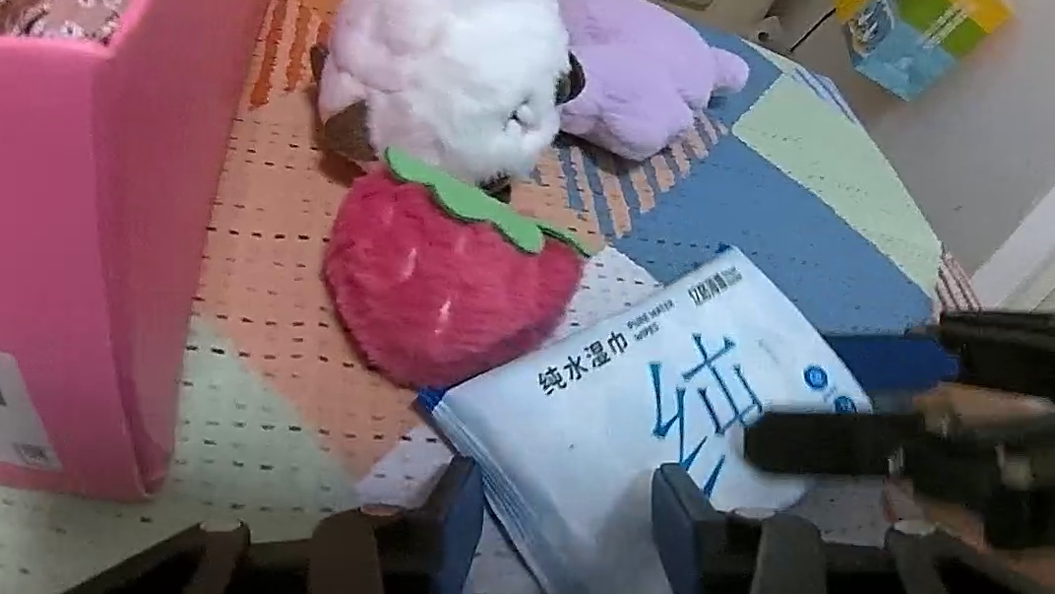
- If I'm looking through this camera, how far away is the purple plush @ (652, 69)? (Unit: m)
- 0.269m
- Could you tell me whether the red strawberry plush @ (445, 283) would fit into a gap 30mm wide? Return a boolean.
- false
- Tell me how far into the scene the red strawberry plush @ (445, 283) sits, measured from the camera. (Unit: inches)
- 6.5in
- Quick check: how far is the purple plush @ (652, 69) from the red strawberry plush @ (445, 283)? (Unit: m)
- 0.148m
